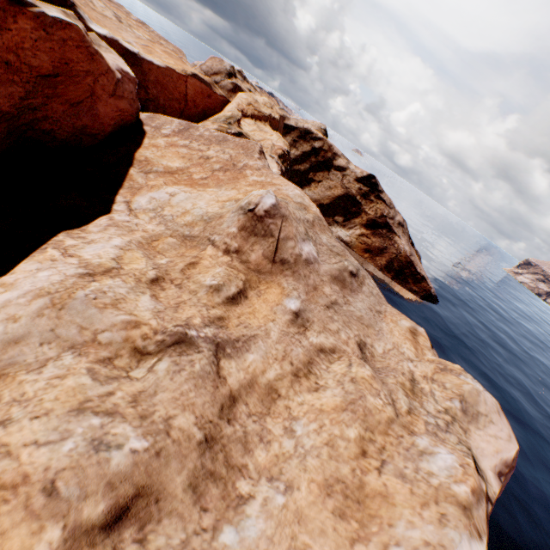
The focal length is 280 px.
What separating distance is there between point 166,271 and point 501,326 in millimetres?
65567

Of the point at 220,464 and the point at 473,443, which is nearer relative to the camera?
the point at 220,464

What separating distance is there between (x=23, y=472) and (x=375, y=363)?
10674mm

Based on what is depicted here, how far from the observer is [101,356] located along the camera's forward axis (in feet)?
25.3

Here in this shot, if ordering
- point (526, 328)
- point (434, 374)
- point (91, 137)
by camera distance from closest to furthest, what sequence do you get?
point (434, 374), point (91, 137), point (526, 328)

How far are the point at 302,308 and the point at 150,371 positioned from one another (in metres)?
6.18

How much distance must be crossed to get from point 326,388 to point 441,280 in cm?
5679

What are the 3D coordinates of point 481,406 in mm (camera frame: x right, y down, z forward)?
(7627, 4868, 10148)

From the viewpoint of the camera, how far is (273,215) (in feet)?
41.6

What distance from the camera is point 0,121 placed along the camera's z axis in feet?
39.2

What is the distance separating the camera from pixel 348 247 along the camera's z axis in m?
41.3

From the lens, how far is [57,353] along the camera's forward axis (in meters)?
7.41

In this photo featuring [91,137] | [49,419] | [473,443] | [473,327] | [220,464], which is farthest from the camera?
[473,327]

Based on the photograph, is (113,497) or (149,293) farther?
(149,293)

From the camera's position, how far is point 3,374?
664 cm

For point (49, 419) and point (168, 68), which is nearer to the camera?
point (49, 419)

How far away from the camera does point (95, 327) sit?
8.13 m

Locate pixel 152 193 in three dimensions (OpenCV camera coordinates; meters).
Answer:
(-6.71, -4.45, 15.06)

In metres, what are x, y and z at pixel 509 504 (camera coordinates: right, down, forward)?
(15.83, 15.54, 18.59)

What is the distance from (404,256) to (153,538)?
41.8 m

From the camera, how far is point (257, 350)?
31.6 ft

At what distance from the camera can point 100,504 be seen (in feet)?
16.4

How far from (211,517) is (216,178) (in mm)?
15968
